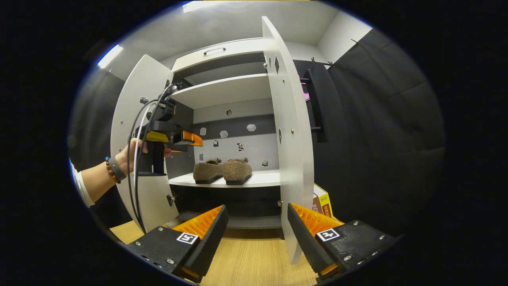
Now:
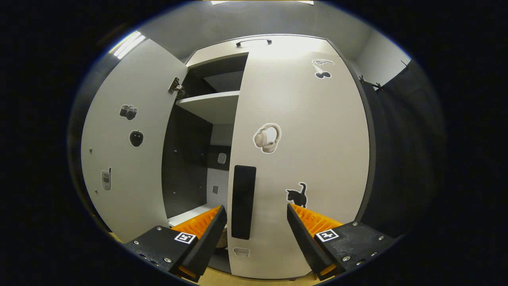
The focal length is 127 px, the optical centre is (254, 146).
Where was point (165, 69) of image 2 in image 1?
[159, 75]
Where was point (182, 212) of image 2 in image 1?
[179, 176]
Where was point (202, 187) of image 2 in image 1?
[191, 156]
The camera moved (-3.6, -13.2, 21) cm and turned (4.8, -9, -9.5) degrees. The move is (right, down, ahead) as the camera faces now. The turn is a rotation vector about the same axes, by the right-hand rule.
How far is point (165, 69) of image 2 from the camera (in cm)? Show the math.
In image 1: (159, 75)
Lens distortion: too large to triangulate
Depth by eye ≈ 22.2 cm
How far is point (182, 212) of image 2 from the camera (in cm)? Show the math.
In image 1: (179, 176)
Lens distortion: too large to triangulate
Depth by eye ≈ 36.1 cm
